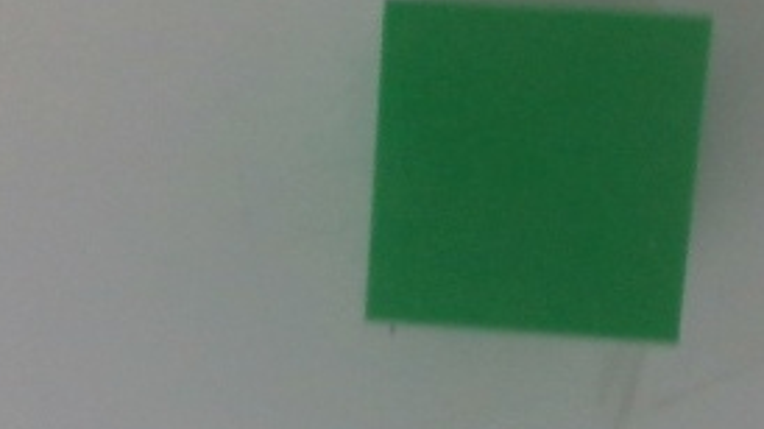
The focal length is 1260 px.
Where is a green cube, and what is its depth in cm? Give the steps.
Pixel: (536, 96)
Opposite edges: (523, 330), (548, 8)
Apparent size = sqrt((548 - 523)^2 + (330 - 8)^2) = 323 px
True size: about 5.0 cm
Distance from the camera = focal length * true size / apparent size = 1260 * 5.0 / 323 = 19.5 cm
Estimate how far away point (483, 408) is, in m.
0.25
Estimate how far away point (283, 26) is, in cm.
23.7
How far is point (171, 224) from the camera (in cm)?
24.4
